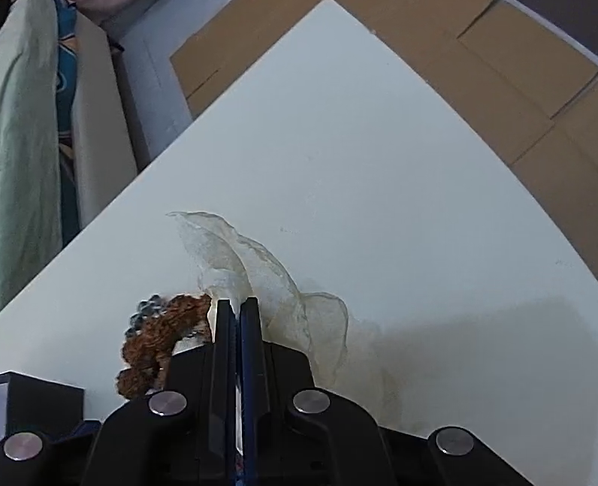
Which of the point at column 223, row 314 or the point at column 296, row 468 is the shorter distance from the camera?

The point at column 296, row 468

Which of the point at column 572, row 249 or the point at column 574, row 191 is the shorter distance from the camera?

The point at column 572, row 249

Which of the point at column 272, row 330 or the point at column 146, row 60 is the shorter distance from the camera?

The point at column 272, row 330

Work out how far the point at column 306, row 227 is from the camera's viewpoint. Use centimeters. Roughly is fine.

About 24 centimeters

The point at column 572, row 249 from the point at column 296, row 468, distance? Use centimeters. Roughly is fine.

About 14 centimeters

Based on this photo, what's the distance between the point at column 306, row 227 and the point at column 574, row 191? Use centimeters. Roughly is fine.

About 52 centimeters

